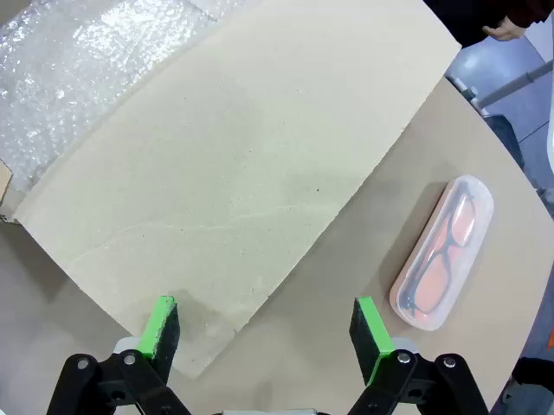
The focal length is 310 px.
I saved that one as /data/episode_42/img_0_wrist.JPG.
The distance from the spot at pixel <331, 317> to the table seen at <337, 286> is 1 inch.
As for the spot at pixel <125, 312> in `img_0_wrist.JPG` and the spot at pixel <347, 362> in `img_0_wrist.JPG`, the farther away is the spot at pixel <347, 362> in `img_0_wrist.JPG`.
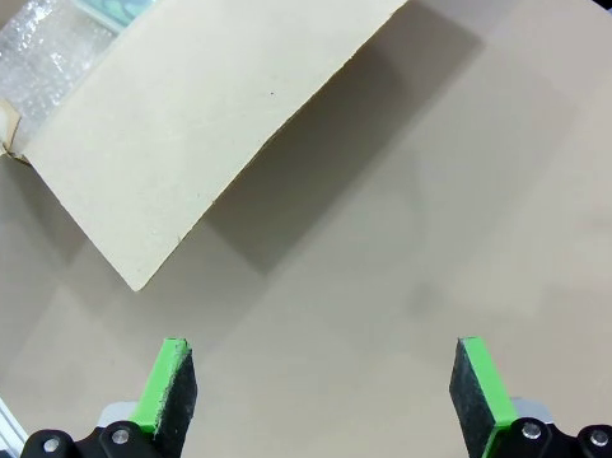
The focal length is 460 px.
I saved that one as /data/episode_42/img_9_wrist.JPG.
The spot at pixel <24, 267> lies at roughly 14 inches from the camera.
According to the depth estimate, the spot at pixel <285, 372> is 12 inches from the camera.
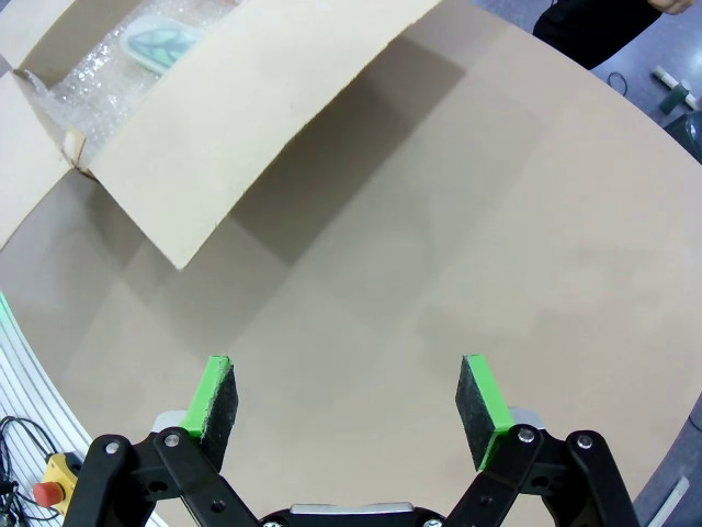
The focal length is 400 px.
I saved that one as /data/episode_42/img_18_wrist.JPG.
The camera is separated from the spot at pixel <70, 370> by 13 inches.
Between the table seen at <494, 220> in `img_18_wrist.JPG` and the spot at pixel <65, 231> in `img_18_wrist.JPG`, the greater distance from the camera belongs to the spot at pixel <65, 231> in `img_18_wrist.JPG`.
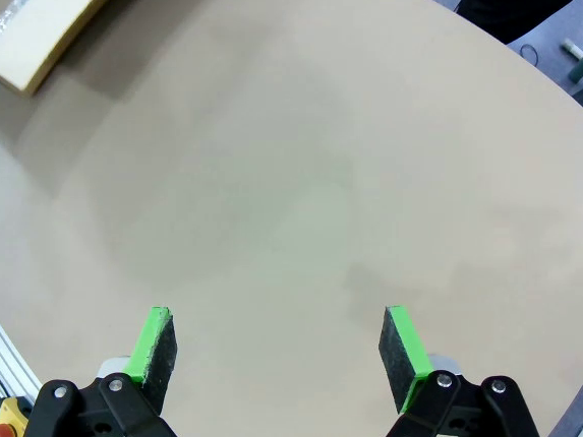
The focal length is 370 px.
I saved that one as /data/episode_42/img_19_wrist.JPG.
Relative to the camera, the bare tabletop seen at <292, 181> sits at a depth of 12 inches.
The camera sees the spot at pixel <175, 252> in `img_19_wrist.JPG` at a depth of 12 inches.
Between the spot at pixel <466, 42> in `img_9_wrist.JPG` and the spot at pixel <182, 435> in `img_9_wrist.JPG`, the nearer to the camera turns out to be the spot at pixel <182, 435> in `img_9_wrist.JPG`.
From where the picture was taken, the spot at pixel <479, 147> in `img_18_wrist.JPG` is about 12 inches away.
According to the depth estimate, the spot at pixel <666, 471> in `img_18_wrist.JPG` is 33 inches from the camera.
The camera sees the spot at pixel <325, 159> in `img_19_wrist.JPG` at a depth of 12 inches.
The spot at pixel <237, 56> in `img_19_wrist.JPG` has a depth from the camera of 14 inches.
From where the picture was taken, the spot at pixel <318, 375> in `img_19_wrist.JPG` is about 11 inches away.
